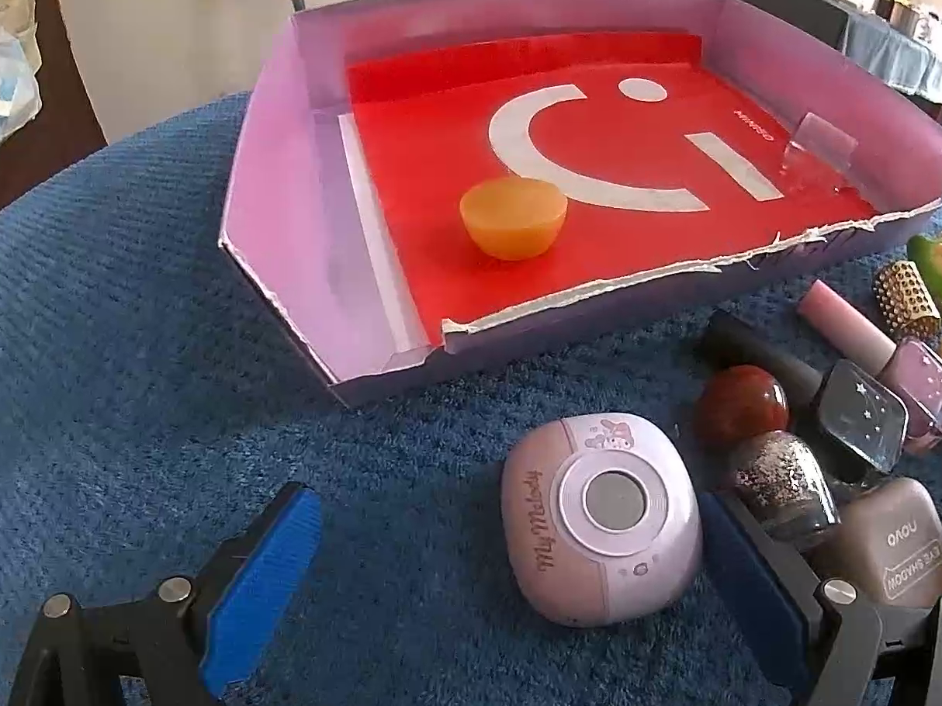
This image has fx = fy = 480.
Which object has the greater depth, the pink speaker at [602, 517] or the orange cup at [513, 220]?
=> the orange cup
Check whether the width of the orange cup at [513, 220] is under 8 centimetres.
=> yes
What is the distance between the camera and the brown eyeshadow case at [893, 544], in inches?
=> 3.6 inches
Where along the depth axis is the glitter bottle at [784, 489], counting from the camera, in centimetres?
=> 9.8 centimetres
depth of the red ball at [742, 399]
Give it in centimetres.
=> 11.6 centimetres
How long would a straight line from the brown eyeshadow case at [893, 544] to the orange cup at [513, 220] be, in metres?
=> 0.157 metres
